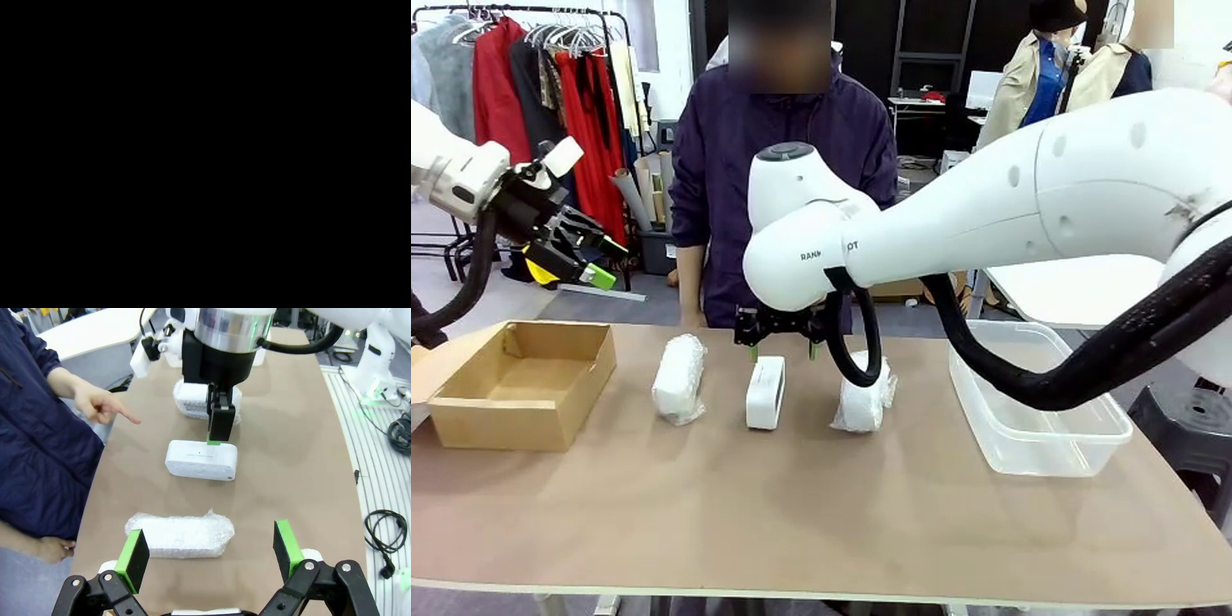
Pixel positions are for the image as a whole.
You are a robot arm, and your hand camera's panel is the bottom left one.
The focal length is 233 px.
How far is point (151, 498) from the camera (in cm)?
47.0
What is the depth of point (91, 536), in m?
0.437
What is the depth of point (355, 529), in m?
0.391
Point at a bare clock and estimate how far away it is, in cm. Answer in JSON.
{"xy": [200, 460], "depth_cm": 42.2}
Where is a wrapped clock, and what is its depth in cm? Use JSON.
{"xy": [180, 534], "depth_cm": 35.0}
